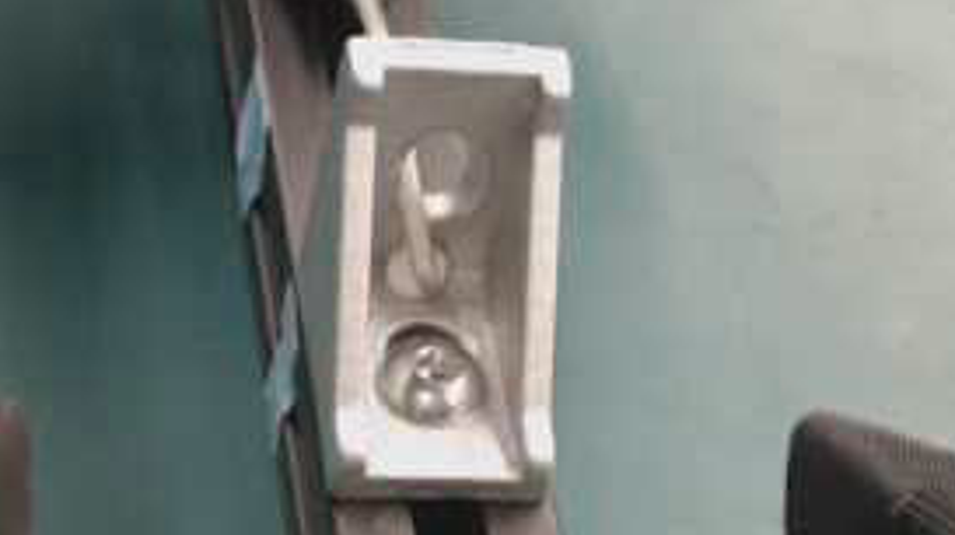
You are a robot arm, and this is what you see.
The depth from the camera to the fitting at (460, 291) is 20 cm.
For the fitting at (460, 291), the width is 2 cm.
